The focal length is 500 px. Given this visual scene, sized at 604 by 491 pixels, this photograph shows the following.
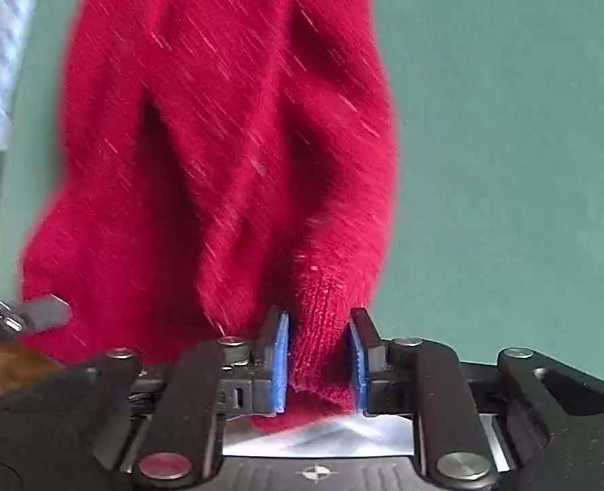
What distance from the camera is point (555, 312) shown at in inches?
5.15

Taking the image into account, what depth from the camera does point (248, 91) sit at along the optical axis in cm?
19.7

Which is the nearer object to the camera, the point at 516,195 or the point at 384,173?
the point at 516,195

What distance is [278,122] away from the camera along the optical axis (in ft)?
0.619

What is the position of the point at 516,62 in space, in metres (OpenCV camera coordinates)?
(0.069, -0.058, 0.143)

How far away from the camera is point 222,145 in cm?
20.0

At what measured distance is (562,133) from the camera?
13.2cm

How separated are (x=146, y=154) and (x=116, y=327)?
0.090 m

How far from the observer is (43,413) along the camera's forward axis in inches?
2.66

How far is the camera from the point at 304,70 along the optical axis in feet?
0.629

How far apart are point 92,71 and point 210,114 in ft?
0.461

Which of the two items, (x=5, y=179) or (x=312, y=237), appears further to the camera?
(x=5, y=179)

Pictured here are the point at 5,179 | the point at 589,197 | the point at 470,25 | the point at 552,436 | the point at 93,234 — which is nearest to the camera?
the point at 552,436

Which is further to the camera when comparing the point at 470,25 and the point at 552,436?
the point at 470,25

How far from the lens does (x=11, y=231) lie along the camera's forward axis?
457mm

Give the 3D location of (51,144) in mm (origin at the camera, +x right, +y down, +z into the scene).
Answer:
(-224, -85, 401)

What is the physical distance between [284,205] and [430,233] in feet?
0.162

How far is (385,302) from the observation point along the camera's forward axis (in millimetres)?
166

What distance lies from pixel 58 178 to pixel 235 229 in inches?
10.80

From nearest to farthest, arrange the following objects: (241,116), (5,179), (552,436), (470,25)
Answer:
(552,436) → (470,25) → (241,116) → (5,179)

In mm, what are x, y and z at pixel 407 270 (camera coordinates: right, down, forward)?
(35, 9, 164)

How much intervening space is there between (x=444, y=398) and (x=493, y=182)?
92 mm
